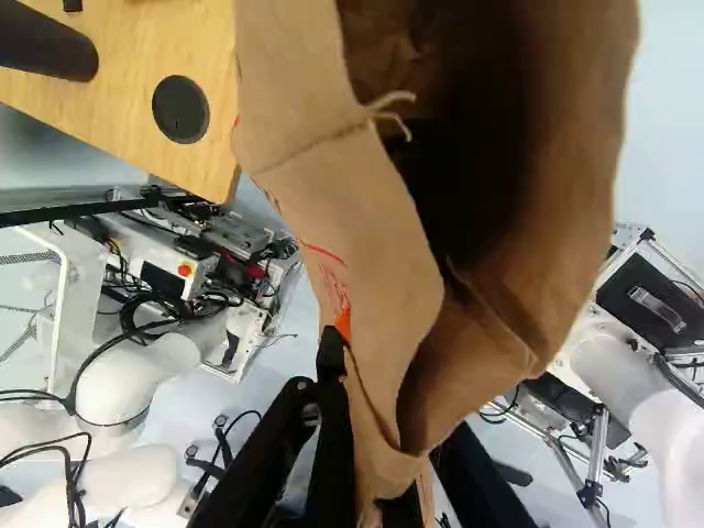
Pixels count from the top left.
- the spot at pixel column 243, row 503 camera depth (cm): 8
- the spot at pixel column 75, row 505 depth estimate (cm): 32
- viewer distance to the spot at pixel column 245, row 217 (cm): 108
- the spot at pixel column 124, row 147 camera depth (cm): 41
